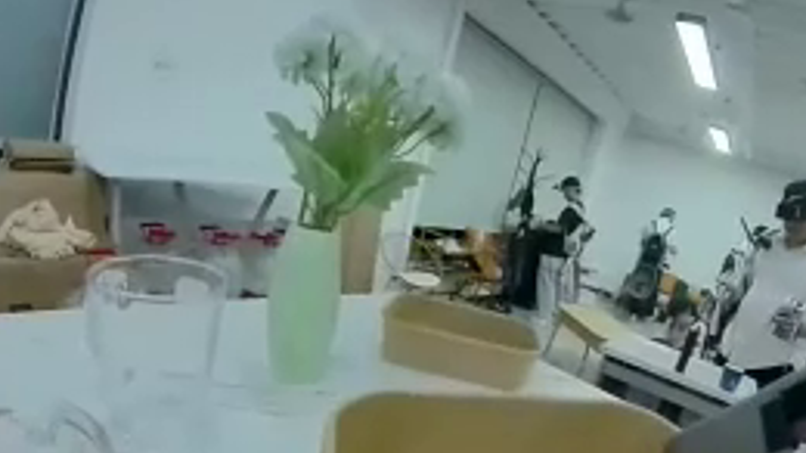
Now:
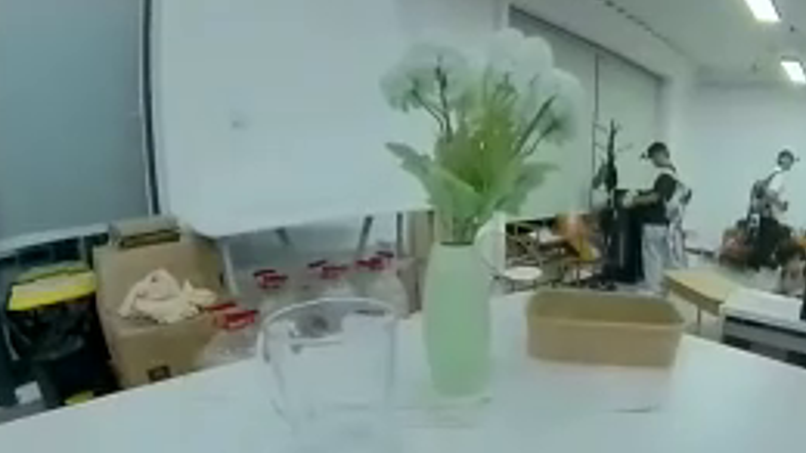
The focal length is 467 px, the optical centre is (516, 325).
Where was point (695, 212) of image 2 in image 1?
[596, 252]
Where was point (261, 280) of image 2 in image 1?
[147, 233]
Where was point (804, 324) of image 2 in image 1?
[678, 375]
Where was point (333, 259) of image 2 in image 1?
[227, 225]
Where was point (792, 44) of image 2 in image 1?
[723, 114]
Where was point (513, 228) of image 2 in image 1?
[420, 232]
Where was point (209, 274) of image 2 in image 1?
[94, 215]
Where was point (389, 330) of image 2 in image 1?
[216, 300]
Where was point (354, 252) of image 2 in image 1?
[250, 224]
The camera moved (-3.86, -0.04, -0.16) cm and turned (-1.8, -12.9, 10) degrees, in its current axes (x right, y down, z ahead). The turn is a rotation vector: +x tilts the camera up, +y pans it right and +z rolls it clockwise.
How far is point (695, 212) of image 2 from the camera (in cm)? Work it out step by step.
Match in image 1: (596, 252)
Lens distortion: too large to triangulate
Depth by eye ≈ 530.9 cm
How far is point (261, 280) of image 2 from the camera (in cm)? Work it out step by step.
Match in image 1: (147, 233)
Lens distortion: too large to triangulate
Depth by eye ≈ 186.7 cm
